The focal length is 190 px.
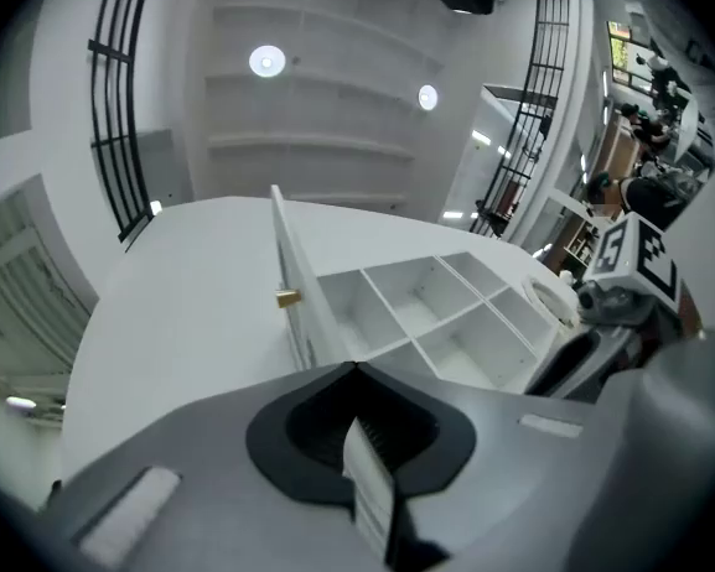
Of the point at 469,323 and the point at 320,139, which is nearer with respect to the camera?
the point at 469,323

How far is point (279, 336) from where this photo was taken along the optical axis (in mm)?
654

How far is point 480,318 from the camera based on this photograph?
0.677 meters

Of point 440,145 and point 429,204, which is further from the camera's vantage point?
point 429,204

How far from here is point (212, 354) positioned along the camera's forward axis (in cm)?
54.2

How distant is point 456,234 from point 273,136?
384.3 cm

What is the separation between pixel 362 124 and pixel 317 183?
1.726 m

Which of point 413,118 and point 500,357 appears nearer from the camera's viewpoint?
point 500,357

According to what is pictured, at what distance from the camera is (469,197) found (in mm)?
5083

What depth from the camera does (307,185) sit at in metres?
3.929

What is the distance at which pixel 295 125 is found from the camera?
2.940 metres

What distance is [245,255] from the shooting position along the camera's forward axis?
0.953m

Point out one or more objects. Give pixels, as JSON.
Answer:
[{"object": "small brass knob", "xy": [285, 296]}]

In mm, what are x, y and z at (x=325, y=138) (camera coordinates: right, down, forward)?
(-682, -3186, 3328)

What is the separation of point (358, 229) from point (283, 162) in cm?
333.5

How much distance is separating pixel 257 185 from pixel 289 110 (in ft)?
5.567

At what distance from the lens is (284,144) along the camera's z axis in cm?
312.7

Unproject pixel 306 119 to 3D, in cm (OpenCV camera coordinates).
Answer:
(-101.9, -337.9, 292.4)
